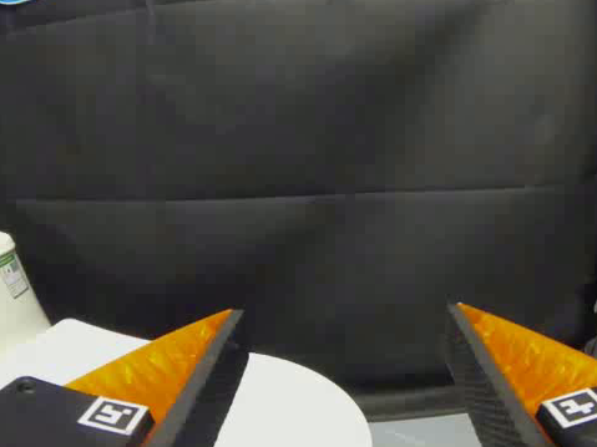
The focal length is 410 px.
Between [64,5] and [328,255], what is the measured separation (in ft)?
2.471

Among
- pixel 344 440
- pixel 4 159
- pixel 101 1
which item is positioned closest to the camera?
pixel 344 440

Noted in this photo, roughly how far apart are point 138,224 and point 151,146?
6.40 inches

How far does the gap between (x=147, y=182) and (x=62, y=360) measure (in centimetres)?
38.9

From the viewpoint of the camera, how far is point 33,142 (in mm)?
667

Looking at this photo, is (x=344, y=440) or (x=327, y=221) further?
(x=327, y=221)

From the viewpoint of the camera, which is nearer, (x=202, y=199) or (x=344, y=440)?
(x=344, y=440)

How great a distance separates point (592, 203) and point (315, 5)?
0.690 meters

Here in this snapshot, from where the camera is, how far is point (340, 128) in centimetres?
64.5

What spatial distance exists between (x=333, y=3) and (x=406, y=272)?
0.557m

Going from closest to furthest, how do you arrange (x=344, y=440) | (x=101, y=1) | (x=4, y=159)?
(x=344, y=440) → (x=101, y=1) → (x=4, y=159)

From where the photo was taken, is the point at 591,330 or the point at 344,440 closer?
the point at 344,440

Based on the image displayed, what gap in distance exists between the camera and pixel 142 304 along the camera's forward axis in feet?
2.469

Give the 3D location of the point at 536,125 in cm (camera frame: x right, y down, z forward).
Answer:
(42.6, -18.9, 62.3)

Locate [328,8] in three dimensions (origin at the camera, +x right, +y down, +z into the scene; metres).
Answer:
(0.042, -0.406, 0.586)

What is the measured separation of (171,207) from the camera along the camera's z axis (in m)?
0.692

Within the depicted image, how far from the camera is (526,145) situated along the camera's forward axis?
0.635 m

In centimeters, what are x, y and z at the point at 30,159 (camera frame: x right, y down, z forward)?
(-53.4, -11.2, 67.6)

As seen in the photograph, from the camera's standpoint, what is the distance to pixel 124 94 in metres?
0.643

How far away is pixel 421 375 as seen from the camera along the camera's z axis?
2.619 ft

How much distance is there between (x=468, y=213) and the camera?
0.679 m

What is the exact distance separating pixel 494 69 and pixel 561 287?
54.1cm

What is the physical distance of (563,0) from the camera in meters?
0.539
